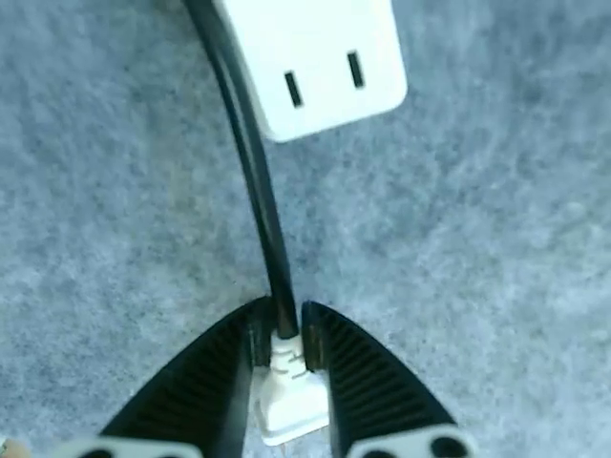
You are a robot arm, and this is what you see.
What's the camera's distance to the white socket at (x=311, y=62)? about 7.9 centimeters
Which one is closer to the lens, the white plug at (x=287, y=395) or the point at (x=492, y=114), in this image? the point at (x=492, y=114)
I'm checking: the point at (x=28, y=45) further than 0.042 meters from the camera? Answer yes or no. yes
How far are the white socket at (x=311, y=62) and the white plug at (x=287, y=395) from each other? about 8.6 centimeters
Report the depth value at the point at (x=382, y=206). about 10.9 centimeters
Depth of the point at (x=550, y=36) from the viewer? about 9.1 centimeters
